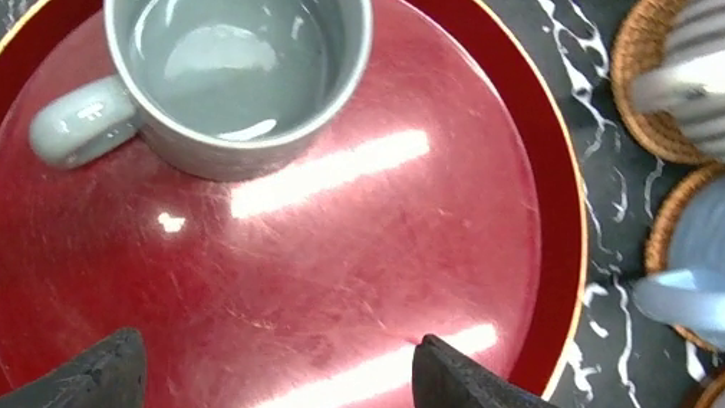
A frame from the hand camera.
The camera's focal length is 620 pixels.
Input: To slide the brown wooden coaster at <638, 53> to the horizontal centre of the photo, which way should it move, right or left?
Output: left
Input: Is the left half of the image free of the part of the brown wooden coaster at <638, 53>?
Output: yes
